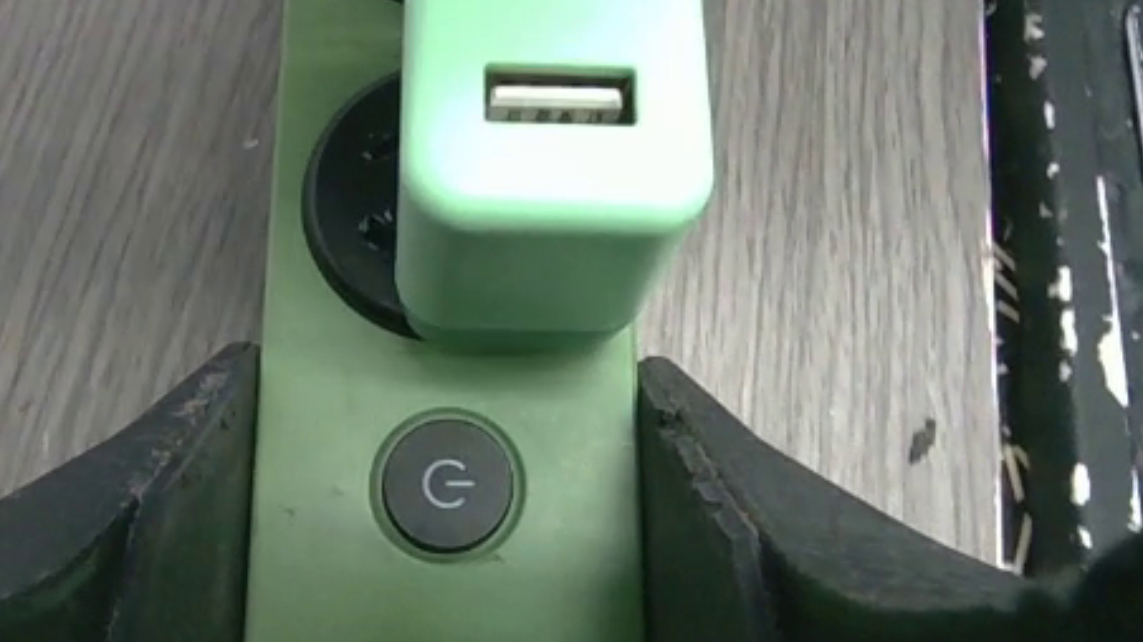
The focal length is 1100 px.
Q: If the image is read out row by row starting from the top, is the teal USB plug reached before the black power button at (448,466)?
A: Yes
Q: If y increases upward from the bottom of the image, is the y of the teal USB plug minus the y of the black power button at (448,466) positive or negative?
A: Positive
